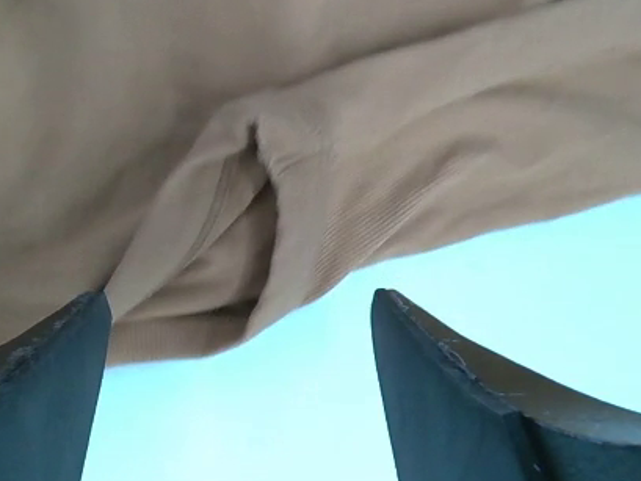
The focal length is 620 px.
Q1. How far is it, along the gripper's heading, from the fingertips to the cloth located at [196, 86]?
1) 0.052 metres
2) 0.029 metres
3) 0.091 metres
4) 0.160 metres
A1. 3) 0.091 metres

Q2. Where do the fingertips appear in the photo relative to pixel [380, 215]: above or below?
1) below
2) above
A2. 1) below

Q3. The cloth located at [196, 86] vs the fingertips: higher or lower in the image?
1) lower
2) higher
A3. 2) higher

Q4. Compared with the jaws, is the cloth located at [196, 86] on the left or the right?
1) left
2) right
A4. 1) left

